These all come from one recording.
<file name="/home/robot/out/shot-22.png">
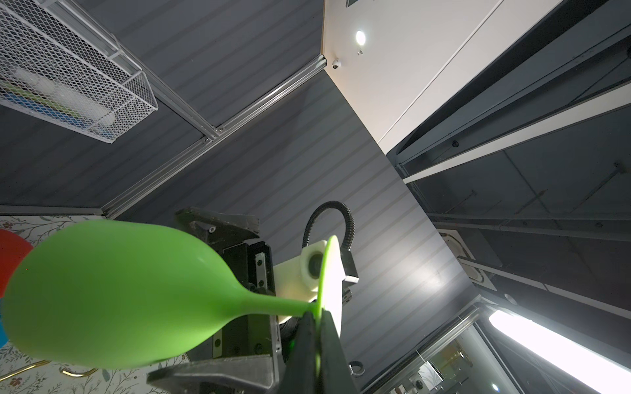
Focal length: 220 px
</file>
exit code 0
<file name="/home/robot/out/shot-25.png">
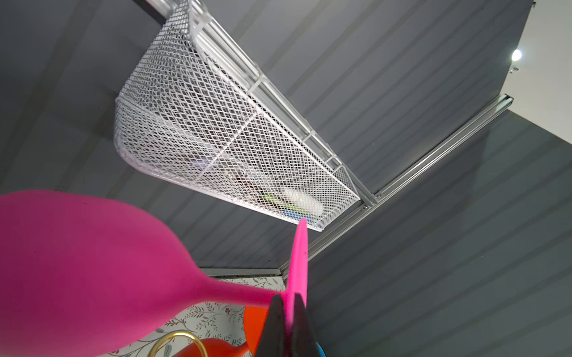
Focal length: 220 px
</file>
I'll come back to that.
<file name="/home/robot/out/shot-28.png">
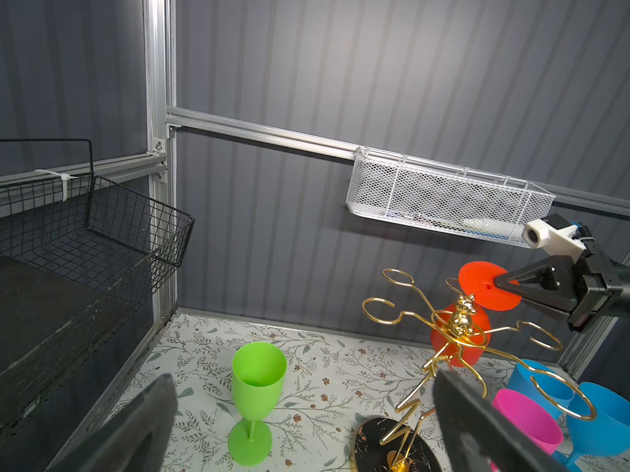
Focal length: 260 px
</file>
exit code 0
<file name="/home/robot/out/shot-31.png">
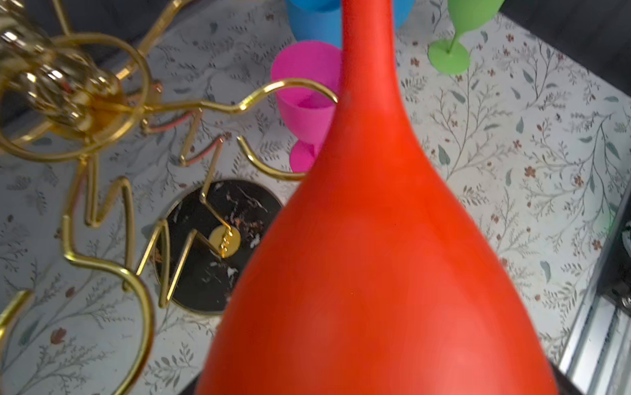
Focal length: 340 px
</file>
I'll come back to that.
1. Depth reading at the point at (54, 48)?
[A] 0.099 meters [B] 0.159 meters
B
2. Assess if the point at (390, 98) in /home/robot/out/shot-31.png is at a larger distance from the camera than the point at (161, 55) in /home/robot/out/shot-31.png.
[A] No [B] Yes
A
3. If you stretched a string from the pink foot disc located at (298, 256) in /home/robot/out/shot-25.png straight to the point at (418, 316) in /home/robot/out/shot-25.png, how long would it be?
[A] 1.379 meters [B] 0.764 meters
B
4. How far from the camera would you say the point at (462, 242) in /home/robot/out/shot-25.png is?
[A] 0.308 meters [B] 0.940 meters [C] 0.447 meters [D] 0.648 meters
D
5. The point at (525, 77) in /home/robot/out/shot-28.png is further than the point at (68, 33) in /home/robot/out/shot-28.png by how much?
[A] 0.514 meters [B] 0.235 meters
B
